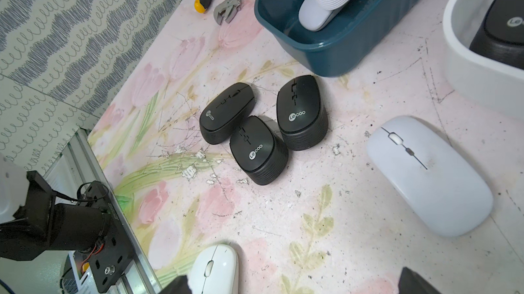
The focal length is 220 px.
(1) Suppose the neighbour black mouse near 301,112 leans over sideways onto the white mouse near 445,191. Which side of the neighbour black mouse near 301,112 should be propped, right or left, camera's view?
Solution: right
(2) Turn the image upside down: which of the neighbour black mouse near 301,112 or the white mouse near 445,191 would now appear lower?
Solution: the neighbour black mouse
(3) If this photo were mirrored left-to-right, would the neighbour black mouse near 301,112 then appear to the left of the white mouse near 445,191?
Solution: no
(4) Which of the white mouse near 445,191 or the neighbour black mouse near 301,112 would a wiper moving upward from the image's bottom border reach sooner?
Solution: the white mouse
